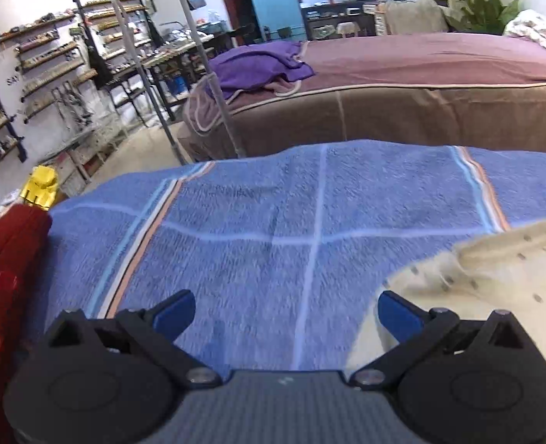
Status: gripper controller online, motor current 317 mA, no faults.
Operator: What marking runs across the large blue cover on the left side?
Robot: Light blue, white and orange stripes
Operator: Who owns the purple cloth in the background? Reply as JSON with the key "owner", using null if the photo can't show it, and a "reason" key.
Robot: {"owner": null, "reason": "The photo can't show who owns the cloth."}
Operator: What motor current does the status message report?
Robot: The reported motor current is 317 mA.
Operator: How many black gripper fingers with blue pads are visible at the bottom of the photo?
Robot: Two
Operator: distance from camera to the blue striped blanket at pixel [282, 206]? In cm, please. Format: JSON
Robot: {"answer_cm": 24.3}
